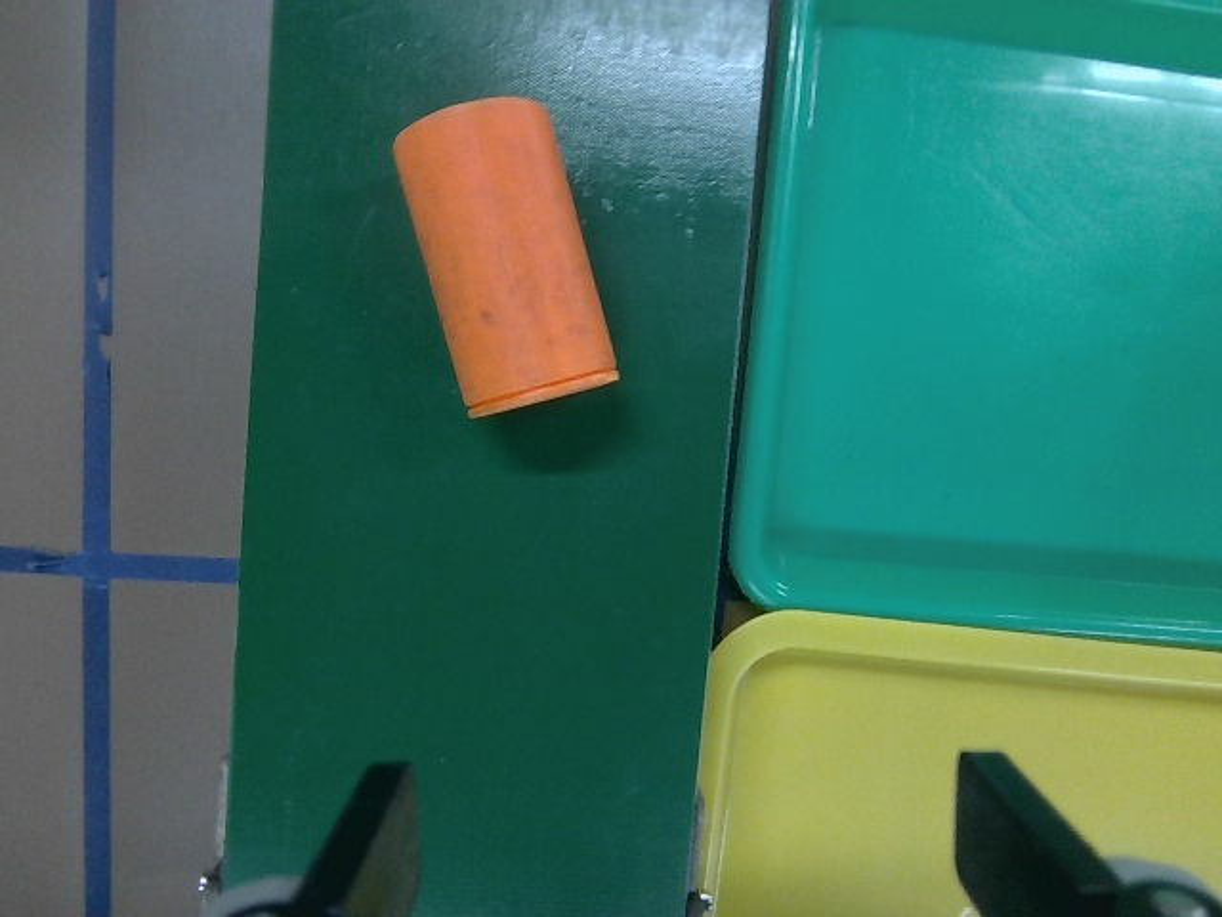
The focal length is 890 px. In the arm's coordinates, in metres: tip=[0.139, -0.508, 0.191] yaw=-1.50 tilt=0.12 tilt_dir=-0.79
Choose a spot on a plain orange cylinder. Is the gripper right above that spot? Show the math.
Plain orange cylinder: pixel (482, 163)
Going straight down, the gripper lands at: (618, 628)
Gap right in the picture ~ -0.038 m
Gap up in the picture ~ 0.135 m
Picture right, in the arm's axes = (cos(yaw), sin(yaw)) = (cos(-1.50), sin(-1.50)) = (0.071, -0.997)
Picture up, in the arm's axes = (-sin(yaw), cos(yaw)) = (0.997, 0.071)
Move = gap right * picture right + gap up * picture up = -0.038 * (0.071, -0.997) + 0.135 * (0.997, 0.071) = (0.132, 0.047) m
Goal = tip + move = (0.139, -0.508) + (0.132, 0.047) = (0.271, -0.461) m
Length of the move = sqrt(0.132**2 + 0.047**2) = 0.140 m
Lined up (within 0.02 m)? 0.140 >= 0.02, so no
